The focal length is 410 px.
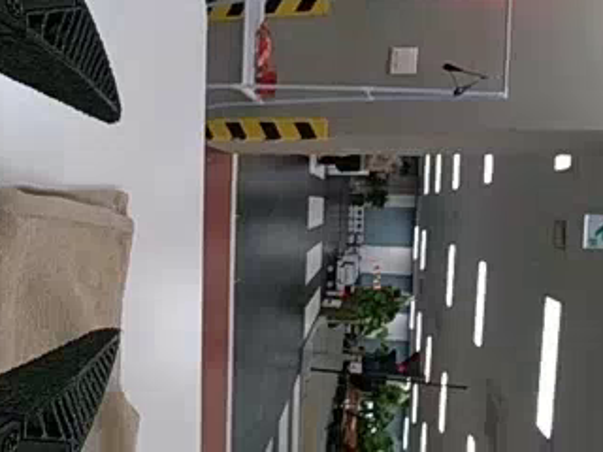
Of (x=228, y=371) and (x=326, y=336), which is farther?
(x=326, y=336)

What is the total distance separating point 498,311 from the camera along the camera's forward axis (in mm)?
5424

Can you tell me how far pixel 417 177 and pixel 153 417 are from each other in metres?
11.212

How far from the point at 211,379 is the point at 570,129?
8.938 feet

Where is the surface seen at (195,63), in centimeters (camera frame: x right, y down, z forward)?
(-14.2, -21.7, 53.4)

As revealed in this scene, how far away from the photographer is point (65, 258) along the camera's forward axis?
311mm

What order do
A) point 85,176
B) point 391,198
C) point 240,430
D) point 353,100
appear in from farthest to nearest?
point 391,198, point 240,430, point 353,100, point 85,176

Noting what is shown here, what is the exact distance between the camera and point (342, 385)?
1162.6 cm

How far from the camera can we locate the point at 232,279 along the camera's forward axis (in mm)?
3304

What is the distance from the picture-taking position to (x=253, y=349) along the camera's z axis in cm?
397.7

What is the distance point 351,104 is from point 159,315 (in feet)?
5.794

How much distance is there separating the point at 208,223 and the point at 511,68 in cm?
198.6

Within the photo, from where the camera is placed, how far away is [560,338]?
3.608 metres

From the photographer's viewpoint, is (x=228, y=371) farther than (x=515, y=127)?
Yes

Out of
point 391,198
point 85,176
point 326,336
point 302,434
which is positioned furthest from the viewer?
point 391,198

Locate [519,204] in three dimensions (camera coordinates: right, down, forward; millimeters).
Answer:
(2517, -251, 4828)

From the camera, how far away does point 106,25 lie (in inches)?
14.28

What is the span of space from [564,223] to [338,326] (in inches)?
254.38

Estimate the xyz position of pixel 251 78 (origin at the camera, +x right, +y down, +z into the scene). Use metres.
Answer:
(-0.224, -0.658, 1.802)

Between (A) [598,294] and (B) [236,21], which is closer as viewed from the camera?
(B) [236,21]

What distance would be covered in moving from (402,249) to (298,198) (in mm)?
6178

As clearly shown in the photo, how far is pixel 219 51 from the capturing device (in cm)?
214.3

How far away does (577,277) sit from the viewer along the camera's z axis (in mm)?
3386
